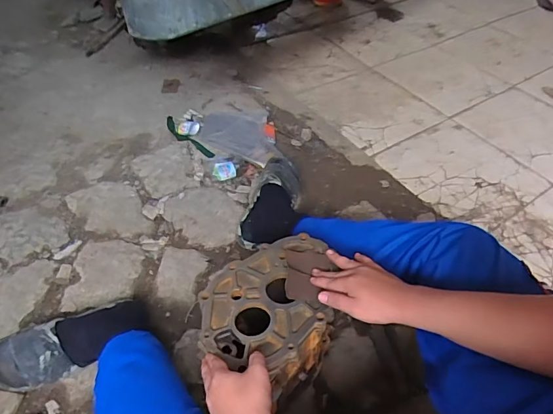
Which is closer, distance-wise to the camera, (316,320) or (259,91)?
(316,320)

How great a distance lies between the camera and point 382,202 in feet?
3.921

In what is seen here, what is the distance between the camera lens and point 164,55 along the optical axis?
146.4 centimetres

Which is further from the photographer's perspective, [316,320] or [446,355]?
[316,320]

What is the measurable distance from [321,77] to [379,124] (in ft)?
1.030

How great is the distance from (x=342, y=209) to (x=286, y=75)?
65.9 cm

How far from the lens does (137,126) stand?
1335 millimetres

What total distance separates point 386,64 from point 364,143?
0.511 meters

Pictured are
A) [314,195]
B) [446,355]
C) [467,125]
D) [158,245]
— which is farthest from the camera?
[467,125]

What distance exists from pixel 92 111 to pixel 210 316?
94.9cm

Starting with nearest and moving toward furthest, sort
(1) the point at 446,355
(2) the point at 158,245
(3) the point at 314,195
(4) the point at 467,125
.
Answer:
(1) the point at 446,355, (2) the point at 158,245, (3) the point at 314,195, (4) the point at 467,125

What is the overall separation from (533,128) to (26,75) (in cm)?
178.5

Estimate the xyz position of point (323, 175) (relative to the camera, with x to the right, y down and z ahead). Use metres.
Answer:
(0.142, -0.094, 1.256)

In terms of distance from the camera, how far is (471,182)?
1.271 m

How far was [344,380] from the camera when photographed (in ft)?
2.781

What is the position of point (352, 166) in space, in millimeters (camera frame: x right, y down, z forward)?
(237, -125, 1288)

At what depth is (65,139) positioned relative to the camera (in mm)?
1276

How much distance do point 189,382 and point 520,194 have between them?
1.067 meters

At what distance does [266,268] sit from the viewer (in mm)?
739

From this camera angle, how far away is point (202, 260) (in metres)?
1.029

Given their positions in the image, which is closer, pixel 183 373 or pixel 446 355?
pixel 446 355

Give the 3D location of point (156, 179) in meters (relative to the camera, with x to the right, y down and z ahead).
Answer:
(-0.341, -0.077, 1.177)

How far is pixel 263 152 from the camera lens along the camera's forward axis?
4.213ft
